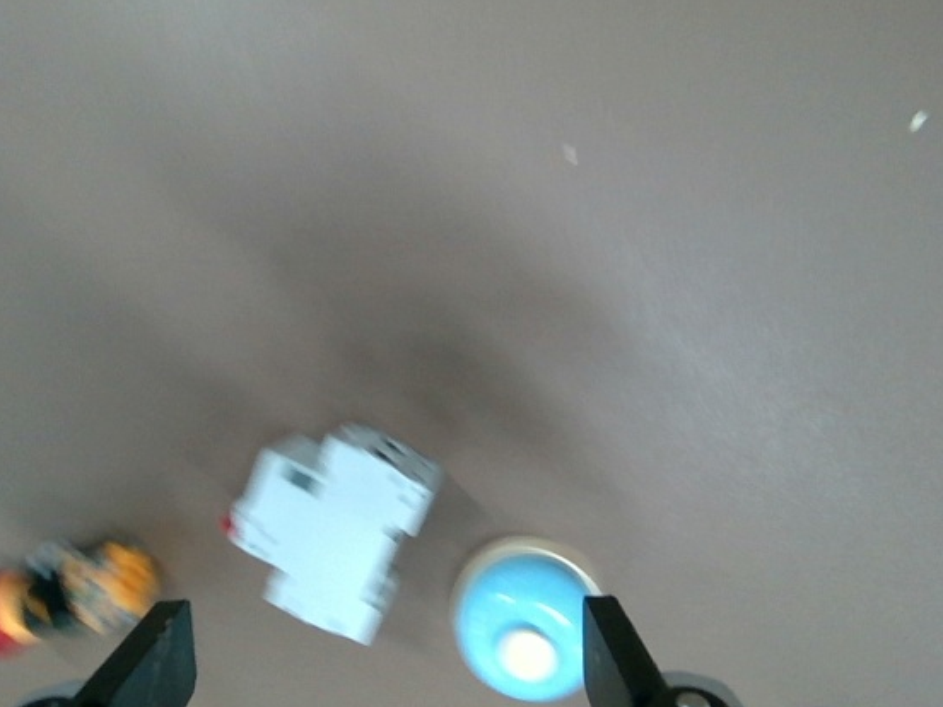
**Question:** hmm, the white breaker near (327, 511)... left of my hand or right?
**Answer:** left

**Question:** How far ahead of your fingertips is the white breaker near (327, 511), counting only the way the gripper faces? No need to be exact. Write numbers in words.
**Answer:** ten centimetres

